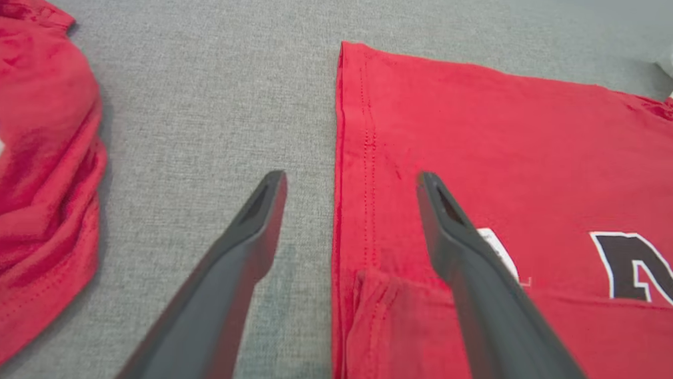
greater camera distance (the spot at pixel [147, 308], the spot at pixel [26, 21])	the spot at pixel [26, 21]
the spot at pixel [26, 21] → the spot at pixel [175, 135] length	0.119 m
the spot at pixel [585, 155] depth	0.204 m
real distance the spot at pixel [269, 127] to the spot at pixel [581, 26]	0.312 m
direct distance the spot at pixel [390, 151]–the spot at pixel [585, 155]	0.131 m
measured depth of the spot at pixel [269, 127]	0.181 m
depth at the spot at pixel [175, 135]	0.172 m
